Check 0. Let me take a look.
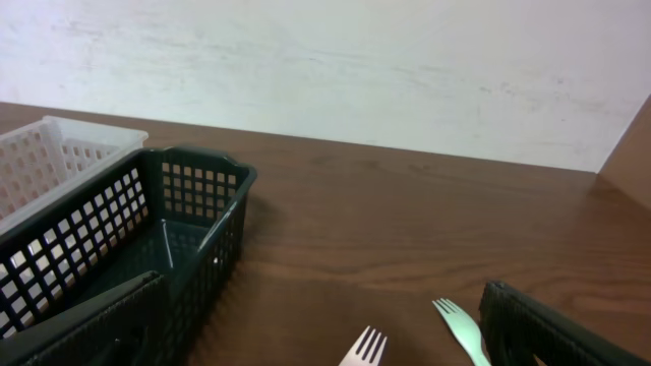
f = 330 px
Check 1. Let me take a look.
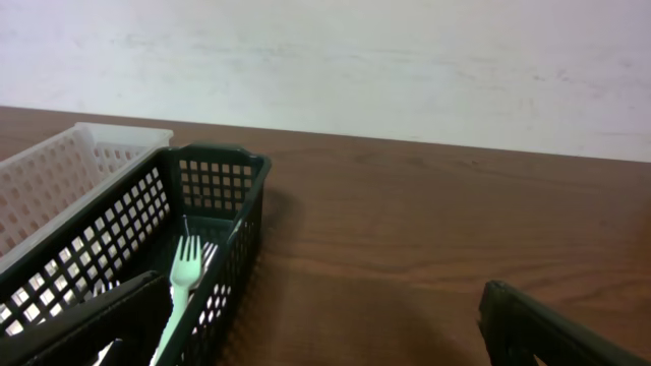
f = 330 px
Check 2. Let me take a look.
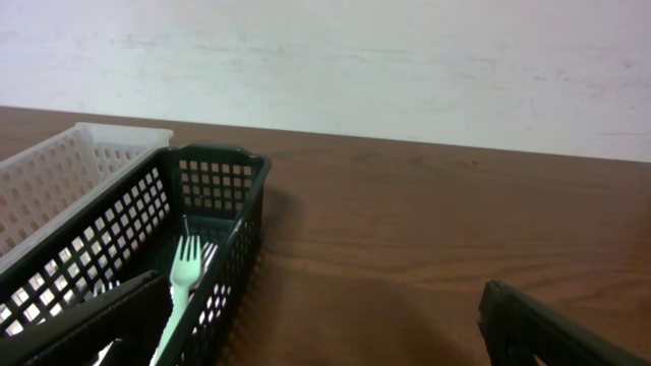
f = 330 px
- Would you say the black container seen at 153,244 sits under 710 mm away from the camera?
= yes
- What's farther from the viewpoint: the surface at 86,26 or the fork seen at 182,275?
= surface at 86,26
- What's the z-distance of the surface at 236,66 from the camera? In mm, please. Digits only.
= 557
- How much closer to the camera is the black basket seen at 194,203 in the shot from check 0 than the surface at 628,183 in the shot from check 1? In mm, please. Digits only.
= 155
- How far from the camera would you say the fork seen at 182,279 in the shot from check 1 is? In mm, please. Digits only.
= 289
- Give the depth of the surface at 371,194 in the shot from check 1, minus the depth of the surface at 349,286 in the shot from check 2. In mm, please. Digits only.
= 140
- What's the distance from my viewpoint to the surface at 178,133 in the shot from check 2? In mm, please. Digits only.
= 591
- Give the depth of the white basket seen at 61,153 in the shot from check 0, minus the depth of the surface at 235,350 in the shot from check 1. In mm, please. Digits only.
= 102
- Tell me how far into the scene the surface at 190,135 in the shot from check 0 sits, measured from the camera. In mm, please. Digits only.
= 570
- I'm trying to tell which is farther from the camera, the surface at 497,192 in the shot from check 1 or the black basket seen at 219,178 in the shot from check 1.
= surface at 497,192 in the shot from check 1
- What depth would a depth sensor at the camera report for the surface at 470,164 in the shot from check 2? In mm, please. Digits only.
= 537
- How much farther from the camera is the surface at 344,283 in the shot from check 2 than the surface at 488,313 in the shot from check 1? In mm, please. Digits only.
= 225
